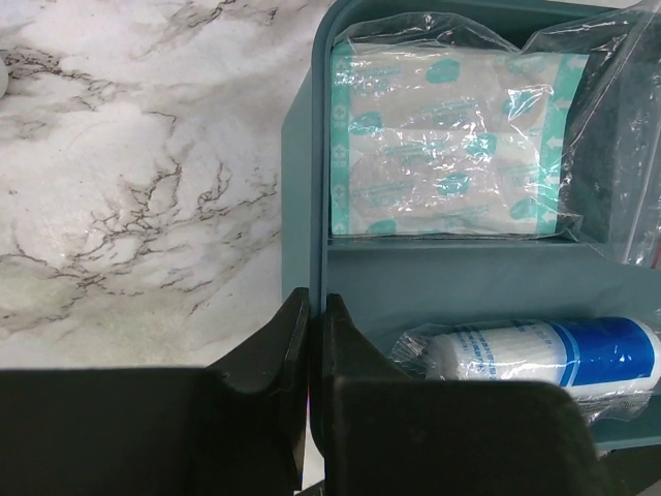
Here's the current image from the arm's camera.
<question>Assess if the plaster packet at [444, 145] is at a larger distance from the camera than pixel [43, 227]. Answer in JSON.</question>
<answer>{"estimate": false}</answer>
